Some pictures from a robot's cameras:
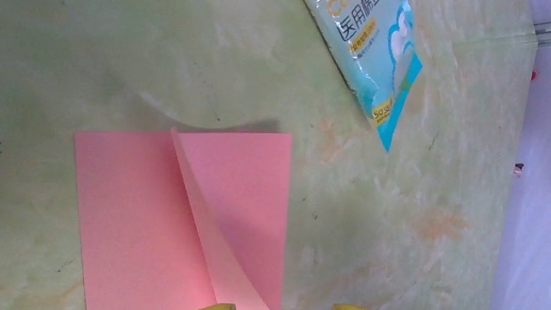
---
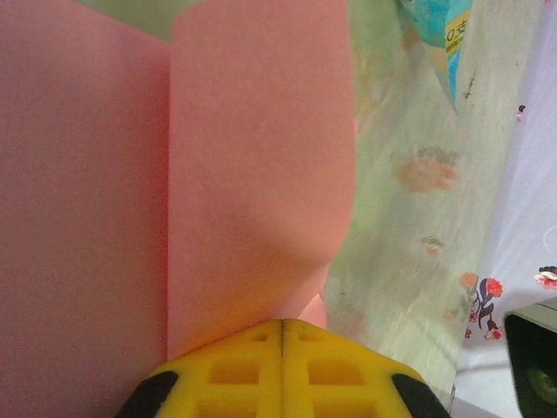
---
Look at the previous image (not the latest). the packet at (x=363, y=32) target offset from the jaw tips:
right: 4 cm, up: 5 cm, forward: 15 cm
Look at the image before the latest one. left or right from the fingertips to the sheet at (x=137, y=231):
left
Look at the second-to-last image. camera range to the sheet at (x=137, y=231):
14 cm
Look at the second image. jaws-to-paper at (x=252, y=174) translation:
left: 1 cm, up: 4 cm, back: 0 cm
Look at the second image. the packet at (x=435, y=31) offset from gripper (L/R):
right: 5 cm
